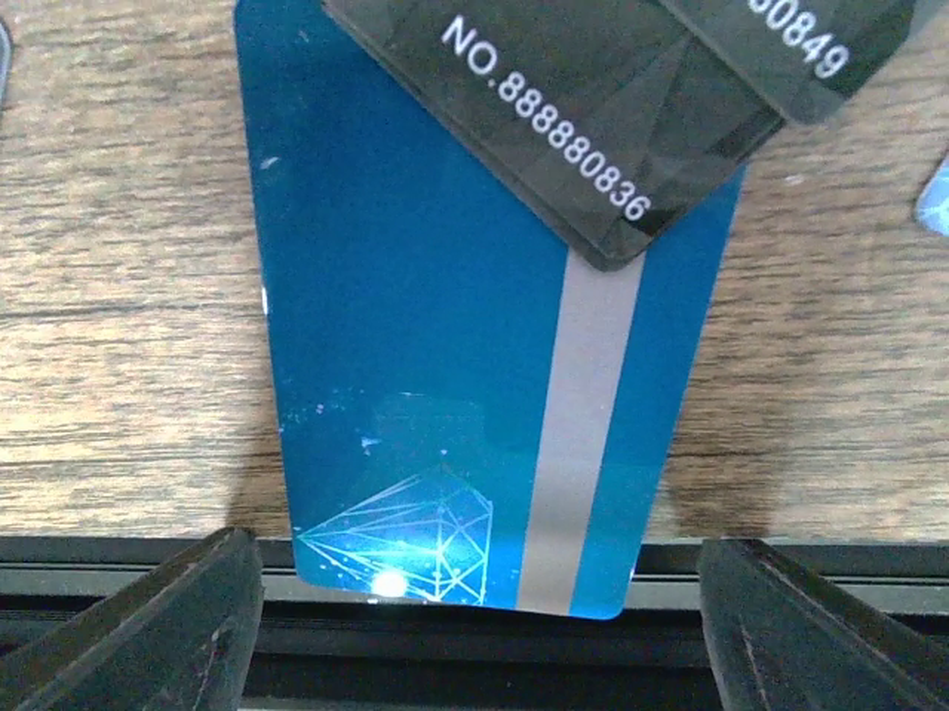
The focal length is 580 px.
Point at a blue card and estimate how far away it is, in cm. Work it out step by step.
Position in the image: (479, 385)
Opposite edges: (265, 279), (682, 395)
Size in pixels = √((682 - 265)² + (395 - 279)²) = 433 px
Real size ≈ 5.5 cm
Depth = focal length × real size / size in pixels = 580 × 5.5 / 433 = 7.4 cm
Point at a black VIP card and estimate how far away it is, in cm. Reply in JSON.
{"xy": [598, 107], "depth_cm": 5.9}
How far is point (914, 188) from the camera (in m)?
0.060
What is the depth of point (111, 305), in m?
0.075
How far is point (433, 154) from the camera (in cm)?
6.3
